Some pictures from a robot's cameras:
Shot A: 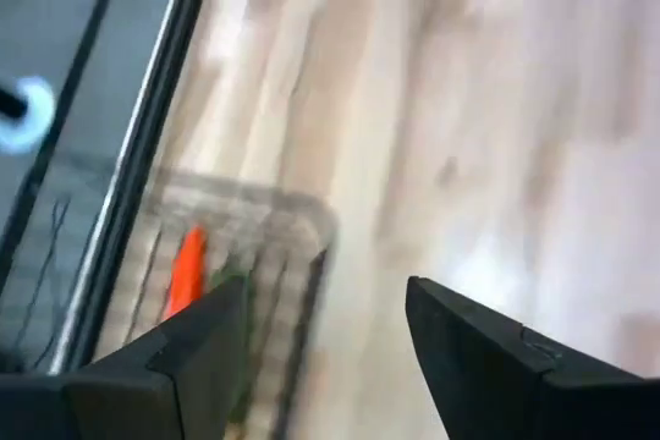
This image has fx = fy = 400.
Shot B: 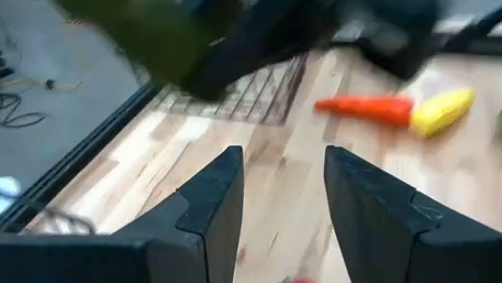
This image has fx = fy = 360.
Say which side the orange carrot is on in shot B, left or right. Right
